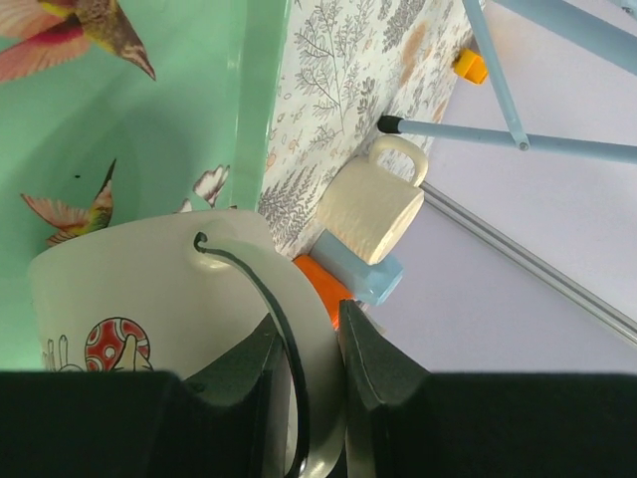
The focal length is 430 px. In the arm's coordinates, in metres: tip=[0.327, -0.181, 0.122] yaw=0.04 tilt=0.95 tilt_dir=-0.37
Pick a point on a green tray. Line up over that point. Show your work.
Green tray: at (30, 134)
Where the gripper would land: (211, 215)
Gap right in the image ≈ -0.021 m
Gap up in the image ≈ 0.025 m
Image right, in the arm's axes = (cos(yaw), sin(yaw)) = (cos(0.04), sin(0.04)) = (0.999, 0.040)
Image up, in the arm's axes = (-sin(yaw), cos(yaw)) = (-0.040, 0.999)
Move = gap right * image right + gap up * image up = -0.021 * (0.999, 0.040) + 0.025 * (-0.040, 0.999) = (-0.022, 0.024) m
New position = tip + move = (0.327, -0.181) + (-0.022, 0.024) = (0.305, -0.157) m
Length of the move = sqrt((-0.022)^2 + 0.024^2) = 0.033 m
Lined up before moving (within 0.02 m)? 0.033 >= 0.02, so no
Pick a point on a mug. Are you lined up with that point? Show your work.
Mug: at (369, 204)
Where the gripper would land: (211, 215)
Gap right in the image ≈ 0.156 m
Gap up in the image ≈ -0.250 m (as if seen from straight overhead; perspective puts the point's pixel above the landing spot)
Image right, in the arm's axes = (cos(yaw), sin(yaw)) = (cos(0.04), sin(0.04)) = (0.999, 0.040)
Image up, in the arm's axes = (-sin(yaw), cos(yaw)) = (-0.040, 0.999)
Move = gap right * image right + gap up * image up = 0.156 * (0.999, 0.040) + (-0.250) * (-0.040, 0.999) = (0.166, -0.244) m
New position = tip + move = (0.327, -0.181) + (0.166, -0.244) = (0.493, -0.425) m
Length of the move = sqrt(0.166^2 + (-0.244)^2) = 0.295 m
Lined up (within 0.02 m)? 0.295 >= 0.02, so no
